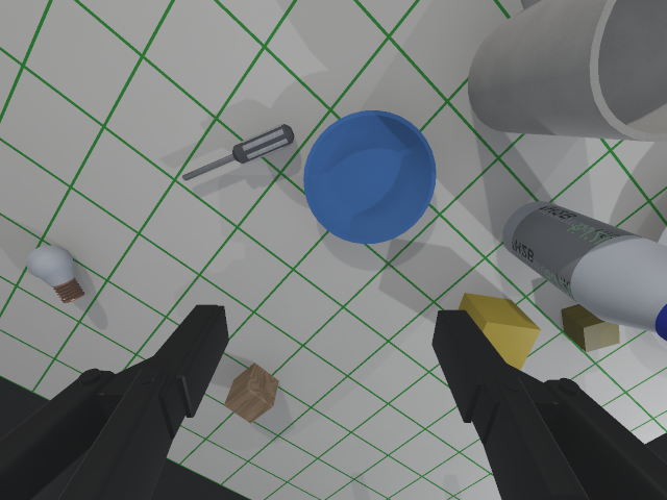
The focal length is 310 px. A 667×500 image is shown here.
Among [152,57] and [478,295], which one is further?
[478,295]

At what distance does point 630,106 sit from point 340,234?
0.182 metres

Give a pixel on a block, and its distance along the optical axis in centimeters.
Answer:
(502, 326), 24.2 centimeters

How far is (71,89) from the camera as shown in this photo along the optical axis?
8.62 inches

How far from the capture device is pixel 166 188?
24.6 centimetres

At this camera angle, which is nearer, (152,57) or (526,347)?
(152,57)

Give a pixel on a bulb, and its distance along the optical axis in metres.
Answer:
[55, 271], 0.248 metres

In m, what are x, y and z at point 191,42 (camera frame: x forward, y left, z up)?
(0.208, 0.096, 0.140)

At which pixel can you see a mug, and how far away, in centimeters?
[561,71], 12.9 centimeters

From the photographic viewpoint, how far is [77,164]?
0.239 meters

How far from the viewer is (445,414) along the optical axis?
341 mm

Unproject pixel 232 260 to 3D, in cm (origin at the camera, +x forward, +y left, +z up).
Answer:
(27.0, 8.8, -1.0)

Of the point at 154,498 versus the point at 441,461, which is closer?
the point at 441,461

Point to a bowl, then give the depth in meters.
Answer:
(369, 177), 0.239 meters

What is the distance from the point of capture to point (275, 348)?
0.307m

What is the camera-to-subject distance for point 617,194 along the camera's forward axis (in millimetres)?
247

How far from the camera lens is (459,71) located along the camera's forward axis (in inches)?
8.45

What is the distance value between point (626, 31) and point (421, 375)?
300 mm

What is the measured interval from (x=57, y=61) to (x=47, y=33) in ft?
0.053

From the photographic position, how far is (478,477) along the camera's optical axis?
383 mm

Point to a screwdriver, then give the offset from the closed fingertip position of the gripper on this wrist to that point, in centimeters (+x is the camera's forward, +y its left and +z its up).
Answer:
(251, 149), offset (10.1, 5.7, 10.1)

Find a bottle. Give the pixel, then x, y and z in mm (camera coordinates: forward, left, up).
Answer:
(593, 264), at (172, -145, -8)

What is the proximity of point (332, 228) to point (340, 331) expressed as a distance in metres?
0.112
